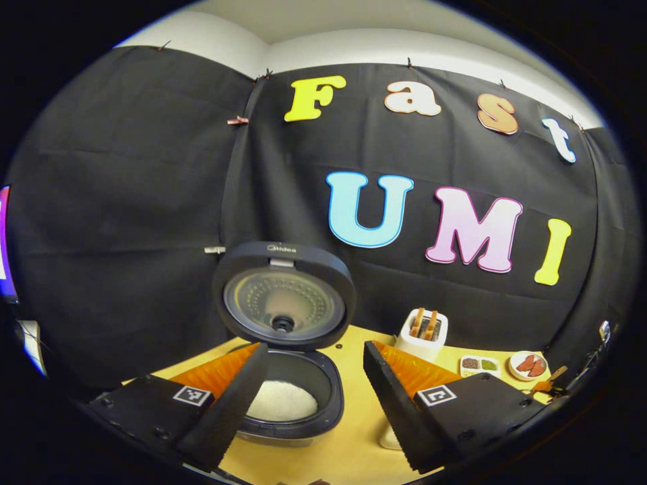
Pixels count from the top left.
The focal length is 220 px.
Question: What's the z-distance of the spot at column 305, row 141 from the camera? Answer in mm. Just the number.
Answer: 849

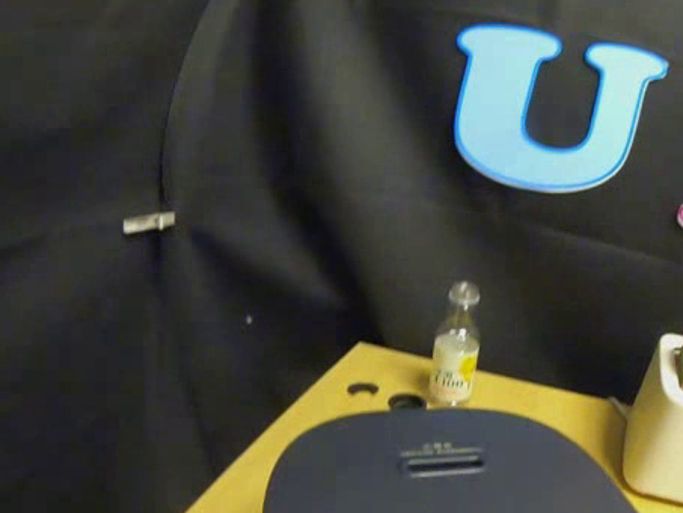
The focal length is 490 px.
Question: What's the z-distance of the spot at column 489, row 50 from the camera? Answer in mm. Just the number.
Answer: 689

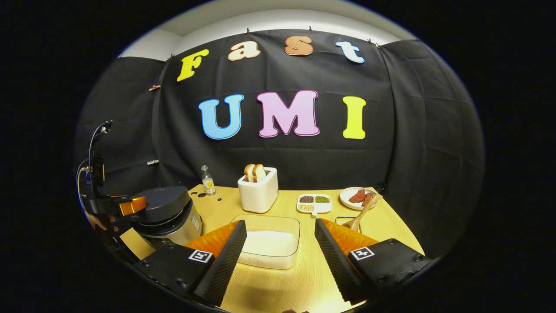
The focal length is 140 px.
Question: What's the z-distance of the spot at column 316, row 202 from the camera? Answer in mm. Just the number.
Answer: 620

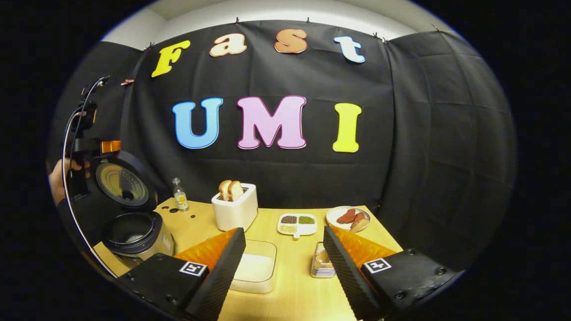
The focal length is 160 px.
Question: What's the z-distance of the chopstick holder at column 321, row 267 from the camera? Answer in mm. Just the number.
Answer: 306

